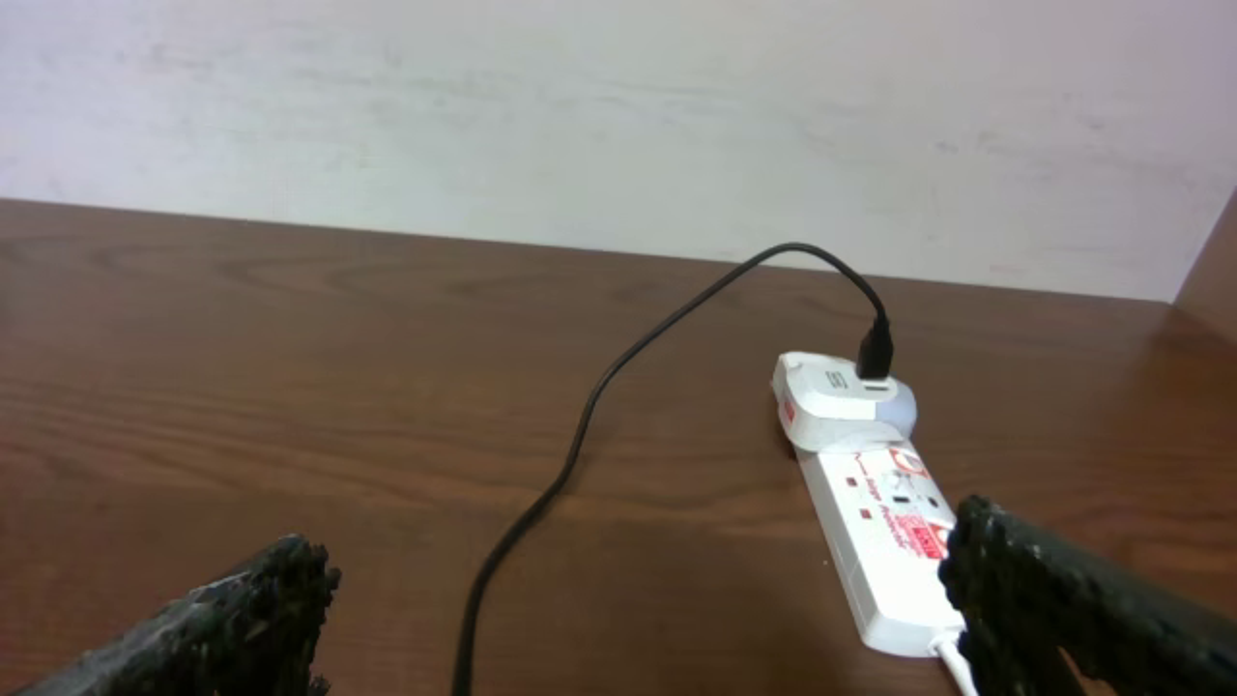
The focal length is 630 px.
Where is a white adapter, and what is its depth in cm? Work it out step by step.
Pixel: (847, 416)
Edge pixels: (827, 357), (938, 654)
Span in pixels = √((938 − 827)² + (654 − 357)²) = 317 px
Actual span ≈ 15.8 cm
Distance = focal length × actual span ÷ span in pixels = 630 × 15.8 ÷ 317 = 31.4 cm
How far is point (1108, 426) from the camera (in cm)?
43.5
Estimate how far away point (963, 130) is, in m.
0.56
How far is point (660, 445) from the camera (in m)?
0.38
